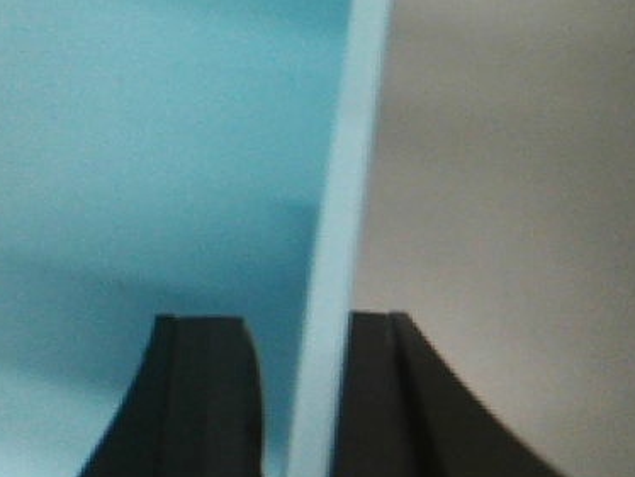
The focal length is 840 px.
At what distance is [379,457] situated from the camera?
0.09 metres

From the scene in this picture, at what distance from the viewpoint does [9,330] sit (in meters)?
0.20

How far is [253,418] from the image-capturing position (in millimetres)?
95

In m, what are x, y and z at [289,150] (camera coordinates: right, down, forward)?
(-0.007, -0.021, 0.202)

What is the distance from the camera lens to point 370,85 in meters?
0.09

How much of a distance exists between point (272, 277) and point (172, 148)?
3.9cm

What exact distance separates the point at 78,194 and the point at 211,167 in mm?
32

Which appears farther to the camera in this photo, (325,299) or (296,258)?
(296,258)

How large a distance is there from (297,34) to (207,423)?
0.13 meters

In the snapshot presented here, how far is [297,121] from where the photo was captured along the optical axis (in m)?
0.20

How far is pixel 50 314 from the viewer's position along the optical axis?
7.72 inches

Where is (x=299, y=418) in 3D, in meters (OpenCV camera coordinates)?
(-0.002, 0.018, 0.088)

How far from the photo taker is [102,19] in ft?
0.64

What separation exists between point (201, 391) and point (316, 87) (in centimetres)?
12.1

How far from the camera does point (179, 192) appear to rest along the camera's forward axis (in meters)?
0.20

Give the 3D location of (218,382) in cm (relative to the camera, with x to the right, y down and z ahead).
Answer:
(-1.1, 1.6, 9.8)

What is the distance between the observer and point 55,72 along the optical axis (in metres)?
0.19

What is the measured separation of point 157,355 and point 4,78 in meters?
0.12

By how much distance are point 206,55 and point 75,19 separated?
0.03 m

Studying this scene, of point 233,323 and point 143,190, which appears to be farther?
point 143,190
